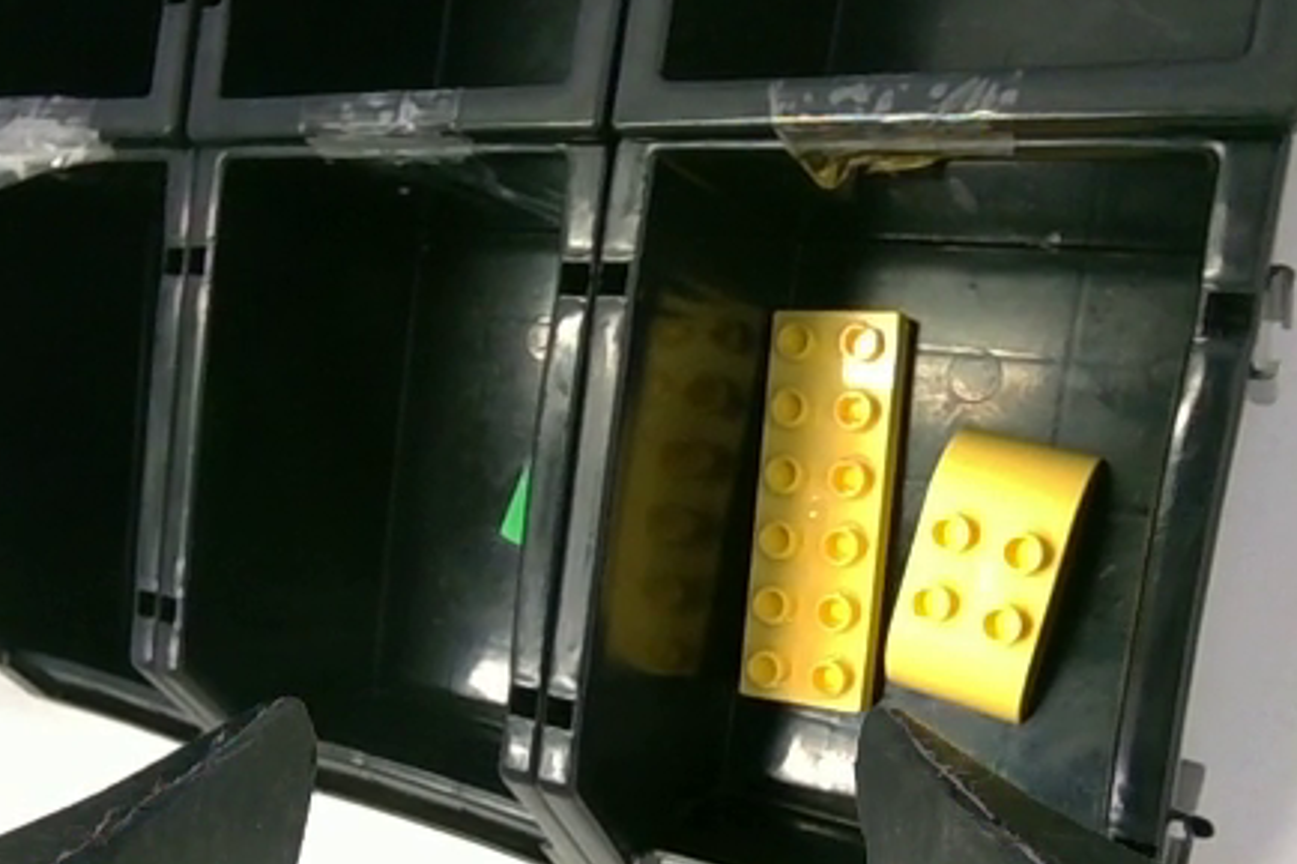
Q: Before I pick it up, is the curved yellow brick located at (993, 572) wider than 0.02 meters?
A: yes
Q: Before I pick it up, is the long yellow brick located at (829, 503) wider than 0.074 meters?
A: no
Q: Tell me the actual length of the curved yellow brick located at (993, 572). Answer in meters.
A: Estimated 0.060 meters.
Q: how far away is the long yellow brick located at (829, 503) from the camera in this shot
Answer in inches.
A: Close to 11.2 inches.
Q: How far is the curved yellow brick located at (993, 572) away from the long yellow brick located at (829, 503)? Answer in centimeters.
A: Roughly 4.6 centimeters in a straight line.
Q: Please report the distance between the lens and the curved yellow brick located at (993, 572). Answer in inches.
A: Roughly 10.0 inches from the viewpoint.
